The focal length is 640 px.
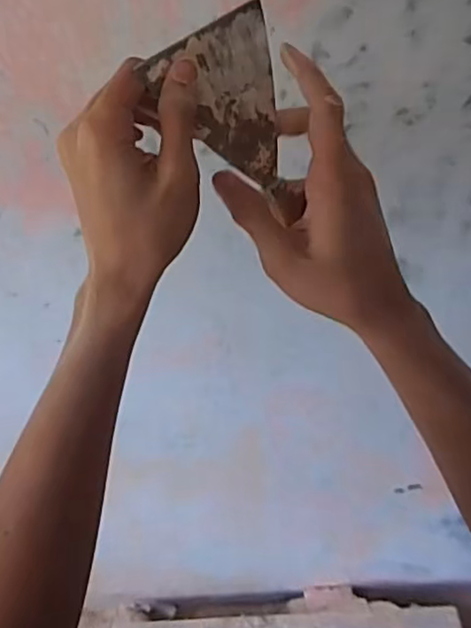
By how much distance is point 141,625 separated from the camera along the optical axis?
1.508 m

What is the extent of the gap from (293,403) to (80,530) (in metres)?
0.631

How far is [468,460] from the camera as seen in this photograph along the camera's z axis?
0.390 meters

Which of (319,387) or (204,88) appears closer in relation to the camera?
(204,88)

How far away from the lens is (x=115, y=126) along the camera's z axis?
1.011 ft

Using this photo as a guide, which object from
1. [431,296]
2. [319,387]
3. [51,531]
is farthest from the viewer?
[319,387]

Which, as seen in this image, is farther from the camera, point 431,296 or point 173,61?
point 431,296

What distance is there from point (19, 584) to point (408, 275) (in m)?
0.551

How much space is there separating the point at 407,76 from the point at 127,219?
0.372 meters

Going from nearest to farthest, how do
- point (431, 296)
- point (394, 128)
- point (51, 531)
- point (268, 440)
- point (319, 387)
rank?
point (51, 531) < point (394, 128) < point (431, 296) < point (319, 387) < point (268, 440)

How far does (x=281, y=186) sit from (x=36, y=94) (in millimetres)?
301

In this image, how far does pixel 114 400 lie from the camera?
1.210 ft

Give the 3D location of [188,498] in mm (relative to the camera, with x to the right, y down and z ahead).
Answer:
(-88, 325, 1214)

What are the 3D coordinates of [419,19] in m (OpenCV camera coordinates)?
(0.157, -0.251, 0.528)

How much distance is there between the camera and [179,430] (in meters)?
1.023

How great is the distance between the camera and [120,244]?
0.320 m

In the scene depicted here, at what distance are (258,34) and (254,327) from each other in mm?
514

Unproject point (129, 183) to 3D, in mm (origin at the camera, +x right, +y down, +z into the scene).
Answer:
(-53, -65, 311)

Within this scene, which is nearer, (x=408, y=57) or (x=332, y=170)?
(x=332, y=170)

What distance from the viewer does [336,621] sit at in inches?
56.92

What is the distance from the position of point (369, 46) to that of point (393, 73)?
0.037 meters

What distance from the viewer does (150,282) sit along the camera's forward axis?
0.333 m

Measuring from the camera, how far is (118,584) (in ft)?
5.157
